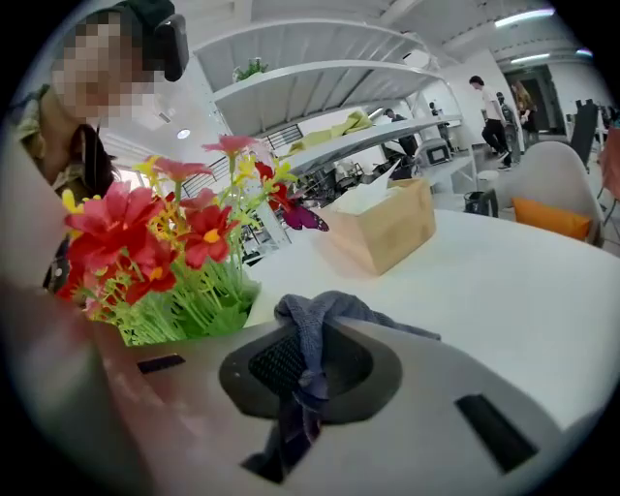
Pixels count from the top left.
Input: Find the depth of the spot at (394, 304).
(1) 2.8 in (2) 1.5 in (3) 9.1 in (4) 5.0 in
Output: (4) 5.0 in
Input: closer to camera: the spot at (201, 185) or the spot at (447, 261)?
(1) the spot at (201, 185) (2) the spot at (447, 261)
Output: (2) the spot at (447, 261)
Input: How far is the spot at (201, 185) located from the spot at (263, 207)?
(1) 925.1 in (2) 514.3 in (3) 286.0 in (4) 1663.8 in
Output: (3) 286.0 in
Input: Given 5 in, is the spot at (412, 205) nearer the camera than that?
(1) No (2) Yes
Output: (1) No
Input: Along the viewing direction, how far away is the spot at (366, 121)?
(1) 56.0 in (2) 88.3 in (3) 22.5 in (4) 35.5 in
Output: (3) 22.5 in
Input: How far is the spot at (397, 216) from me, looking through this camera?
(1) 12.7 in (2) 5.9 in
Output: (2) 5.9 in
